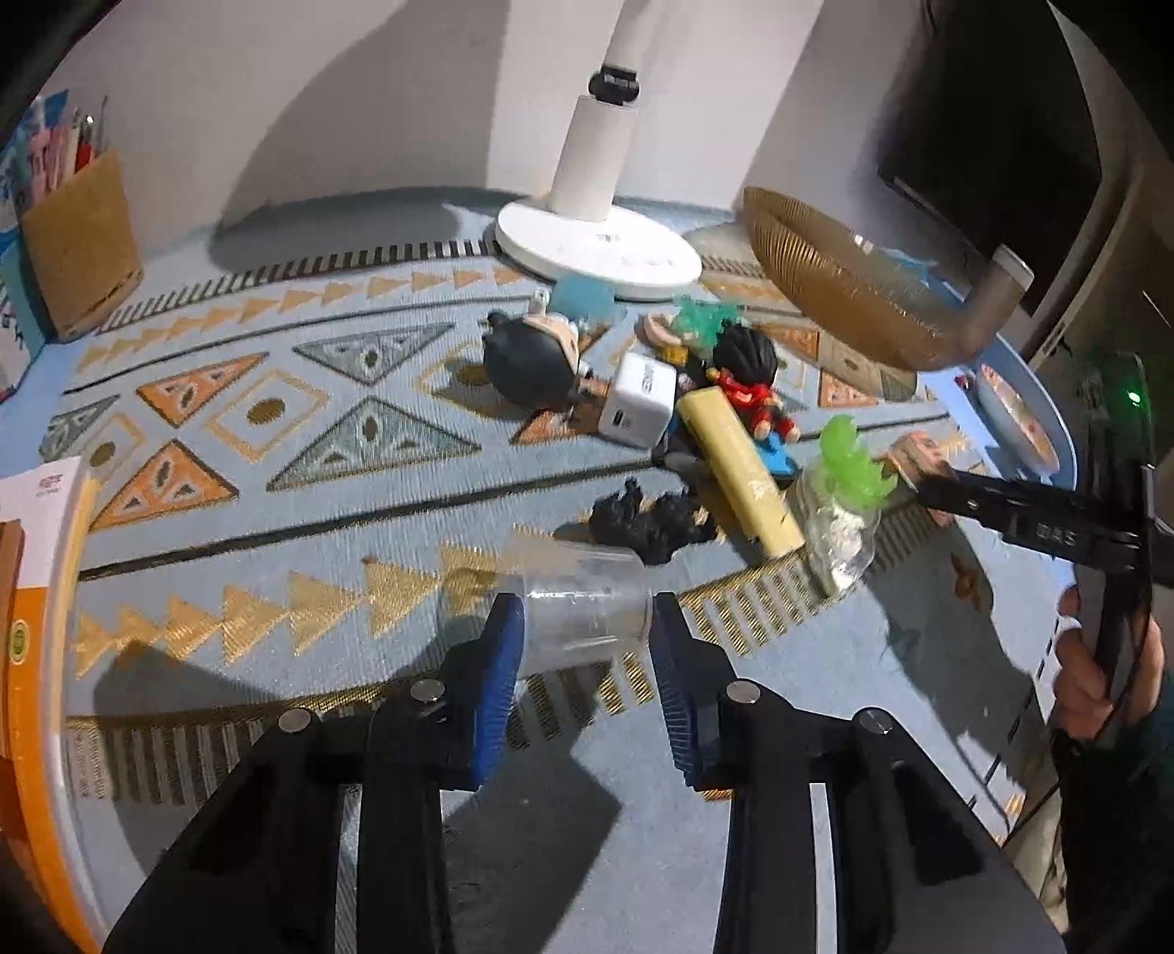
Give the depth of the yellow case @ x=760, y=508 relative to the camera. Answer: 17.0 centimeters
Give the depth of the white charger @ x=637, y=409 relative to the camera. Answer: 17.8 centimeters
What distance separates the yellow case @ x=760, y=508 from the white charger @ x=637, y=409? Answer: 6.3 centimeters
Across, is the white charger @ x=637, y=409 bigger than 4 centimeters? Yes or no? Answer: No
